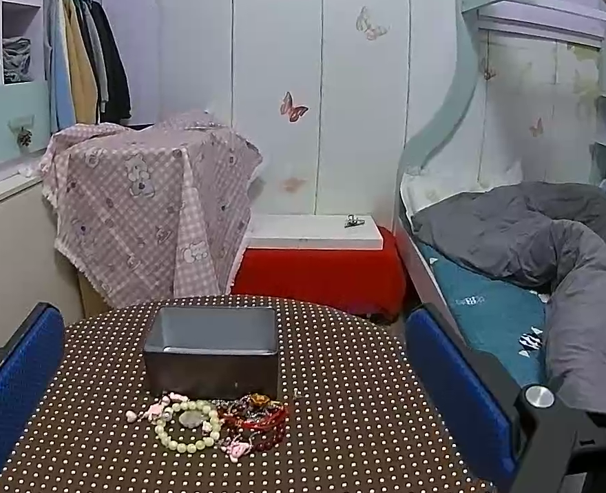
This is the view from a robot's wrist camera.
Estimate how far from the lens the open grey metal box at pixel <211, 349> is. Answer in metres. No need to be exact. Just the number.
0.42

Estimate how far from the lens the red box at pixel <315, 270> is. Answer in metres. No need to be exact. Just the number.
1.70

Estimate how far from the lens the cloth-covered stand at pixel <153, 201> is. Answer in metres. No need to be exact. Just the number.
1.19

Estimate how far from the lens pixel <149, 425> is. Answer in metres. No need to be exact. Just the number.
0.40

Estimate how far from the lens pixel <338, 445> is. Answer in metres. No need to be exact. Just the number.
0.39

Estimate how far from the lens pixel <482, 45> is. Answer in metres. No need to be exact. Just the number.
1.67

